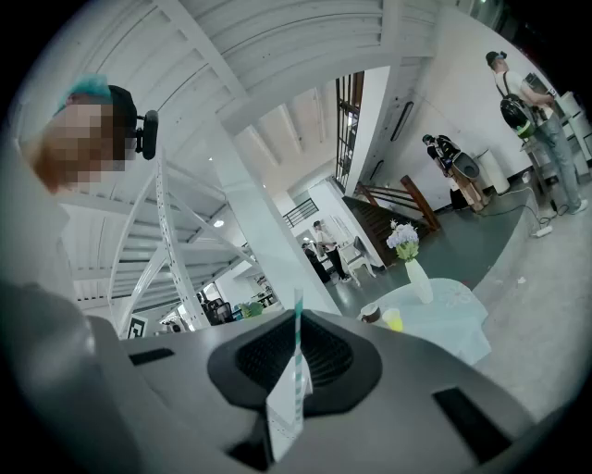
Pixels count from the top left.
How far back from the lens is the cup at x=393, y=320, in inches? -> ~17.1 in
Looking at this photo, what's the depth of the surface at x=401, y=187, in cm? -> ~378.7 cm
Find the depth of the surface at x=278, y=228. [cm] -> ~73.7 cm
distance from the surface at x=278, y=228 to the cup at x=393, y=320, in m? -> ~0.672 m
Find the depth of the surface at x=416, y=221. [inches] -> ~101.9 in
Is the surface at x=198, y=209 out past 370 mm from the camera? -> Yes
